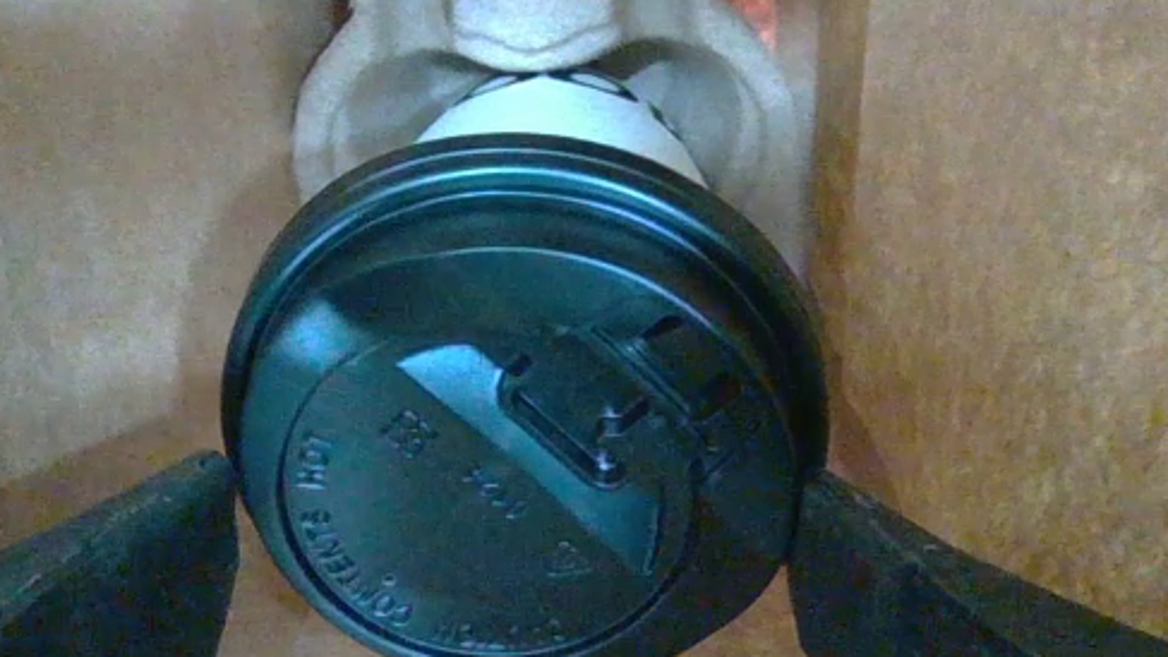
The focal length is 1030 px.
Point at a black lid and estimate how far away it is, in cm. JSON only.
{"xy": [526, 392], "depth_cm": 12.5}
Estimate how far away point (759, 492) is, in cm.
13.0
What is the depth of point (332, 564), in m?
0.14
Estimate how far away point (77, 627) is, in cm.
10.1
